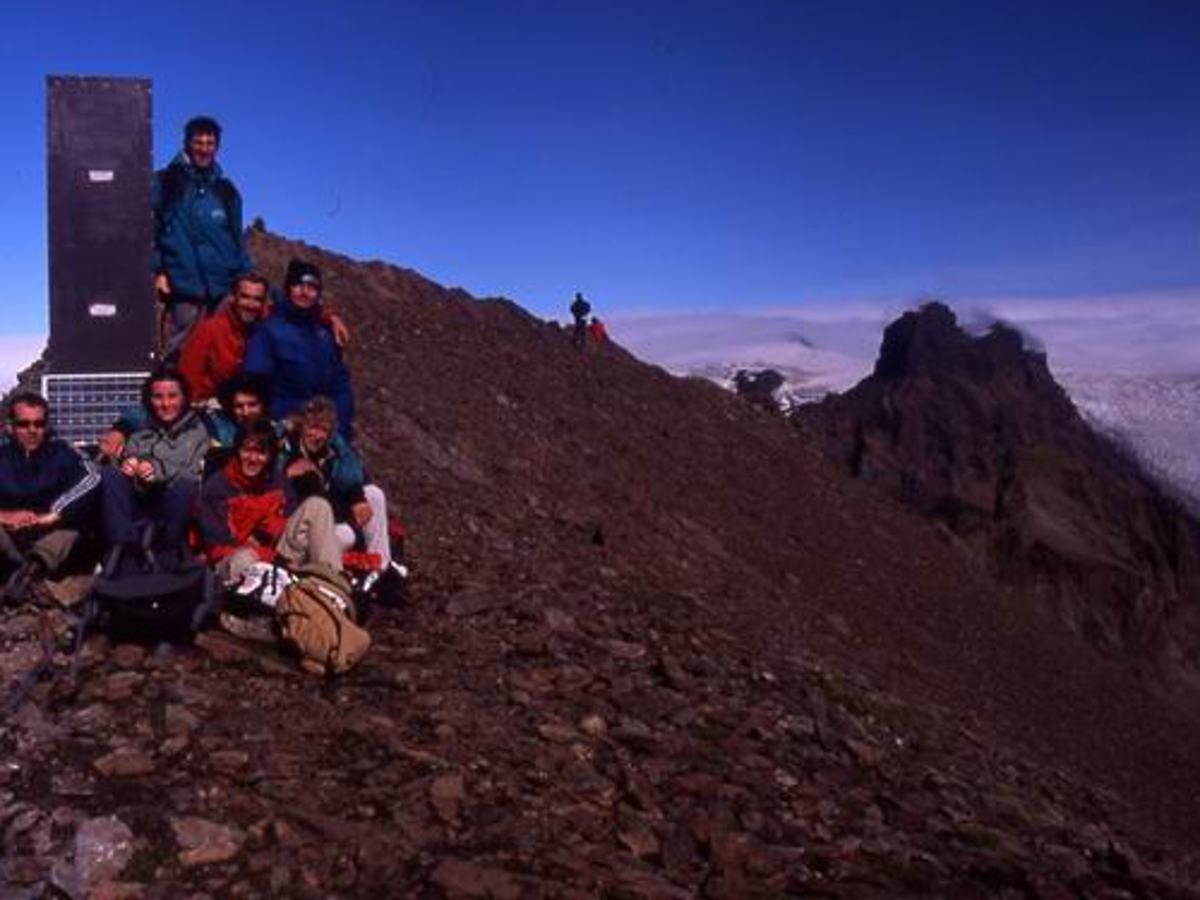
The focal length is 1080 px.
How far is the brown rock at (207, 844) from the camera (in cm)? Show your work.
Edges: (174, 839), (244, 839)
Physical span ≈ 27.0 cm
Span in pixels = 244 − 174 = 70 px
Distance = focal length × physical span ÷ span in pixels = 1080 × 27.0 ÷ 70 = 416.6 cm
